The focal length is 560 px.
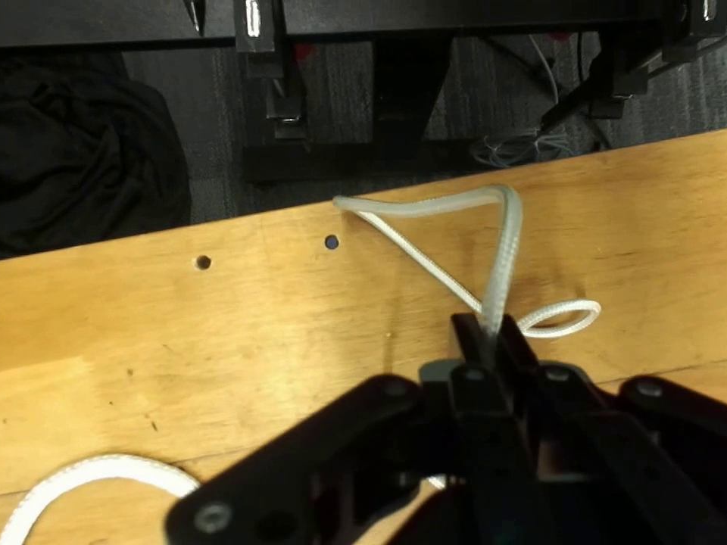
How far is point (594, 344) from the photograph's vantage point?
348 mm

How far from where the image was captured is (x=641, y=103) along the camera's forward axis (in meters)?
1.168

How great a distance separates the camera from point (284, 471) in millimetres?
95

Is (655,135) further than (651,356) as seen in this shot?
Yes

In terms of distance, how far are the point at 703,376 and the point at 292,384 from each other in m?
0.262

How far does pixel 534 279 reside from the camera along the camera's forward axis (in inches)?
13.72

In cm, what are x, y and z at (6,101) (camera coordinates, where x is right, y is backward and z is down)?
(-79.5, -127.1, -38.2)

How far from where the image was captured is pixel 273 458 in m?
0.098

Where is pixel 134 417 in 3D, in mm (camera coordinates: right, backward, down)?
(-145, -357, 92)

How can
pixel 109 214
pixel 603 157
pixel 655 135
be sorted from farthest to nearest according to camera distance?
pixel 109 214 > pixel 655 135 > pixel 603 157

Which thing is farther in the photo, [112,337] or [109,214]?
[109,214]

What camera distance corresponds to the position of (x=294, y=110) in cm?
36.2

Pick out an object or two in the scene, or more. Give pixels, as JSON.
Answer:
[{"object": "rope", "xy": [507, 228]}]

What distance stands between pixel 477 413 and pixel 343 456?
0.026 meters

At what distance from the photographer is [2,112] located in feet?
4.109

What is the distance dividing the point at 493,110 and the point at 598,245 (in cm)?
100.4

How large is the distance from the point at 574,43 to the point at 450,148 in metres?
0.383

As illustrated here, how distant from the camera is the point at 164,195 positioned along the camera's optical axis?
1.307 m
